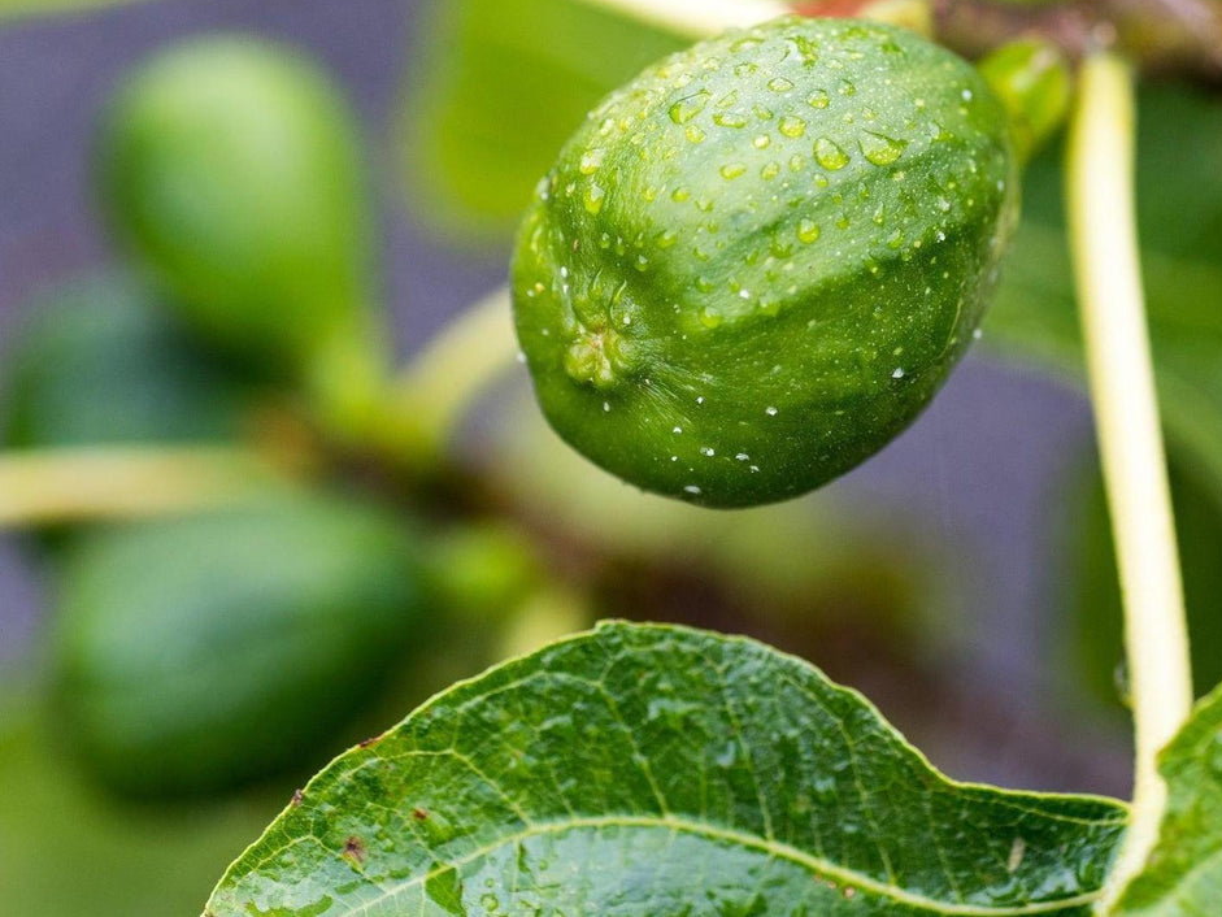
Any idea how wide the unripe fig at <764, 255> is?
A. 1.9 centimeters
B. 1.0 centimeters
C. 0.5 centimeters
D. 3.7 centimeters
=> D
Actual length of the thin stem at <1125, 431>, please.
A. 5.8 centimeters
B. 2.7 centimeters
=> A
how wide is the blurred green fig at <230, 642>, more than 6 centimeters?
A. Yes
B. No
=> B
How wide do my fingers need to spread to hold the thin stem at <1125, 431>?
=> 0.4 centimeters
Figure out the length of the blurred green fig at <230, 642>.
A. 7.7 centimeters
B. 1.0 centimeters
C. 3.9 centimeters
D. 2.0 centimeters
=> C
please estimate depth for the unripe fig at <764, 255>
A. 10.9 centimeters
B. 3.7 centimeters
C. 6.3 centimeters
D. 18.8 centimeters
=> D
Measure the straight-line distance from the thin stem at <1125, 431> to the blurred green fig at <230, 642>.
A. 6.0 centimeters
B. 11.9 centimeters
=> B
